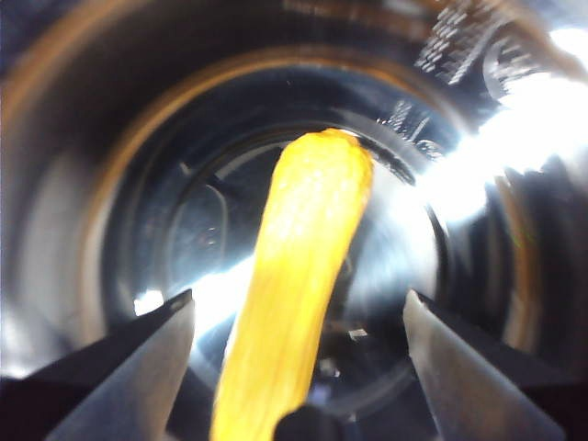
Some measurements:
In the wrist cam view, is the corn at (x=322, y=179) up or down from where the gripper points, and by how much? 3.3 centimeters up
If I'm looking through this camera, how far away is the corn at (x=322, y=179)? approx. 14.6 centimeters
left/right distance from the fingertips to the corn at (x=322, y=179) 0.7 centimeters right
